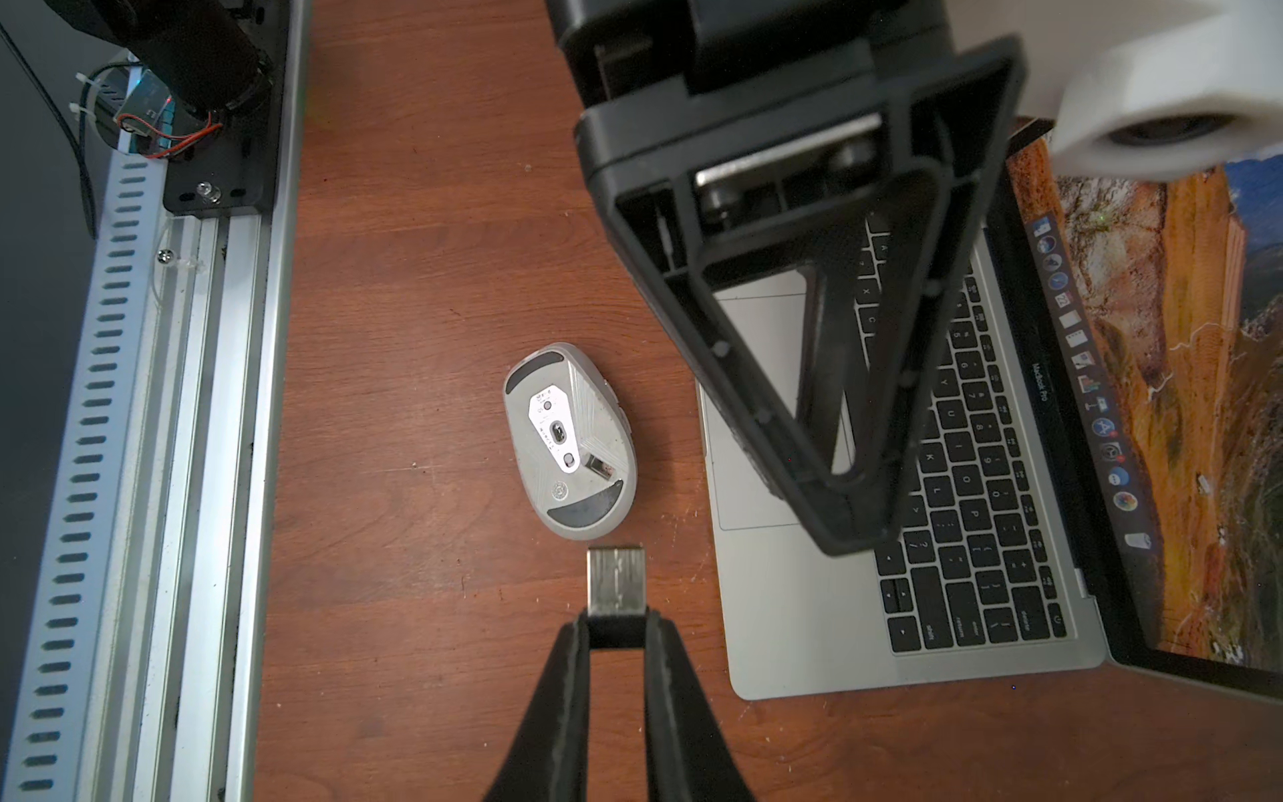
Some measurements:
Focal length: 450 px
Check whether the width of the wireless mouse receiver located at column 617, row 590 is under 2.7 centimetres. True or false? True.
The laptop located at column 784, row 624 is how far from the light grey mouse located at column 570, row 441, in centimetres? Say it as you would aloud. Sixteen centimetres.
Depth-wise, the light grey mouse located at column 570, row 441 or the wireless mouse receiver located at column 617, row 590: which comes first? The wireless mouse receiver.
Distance from the metal rail located at column 172, row 416 to the wireless mouse receiver located at column 617, row 590, in centimetres? Say it as you would aloud. Thirty-five centimetres.
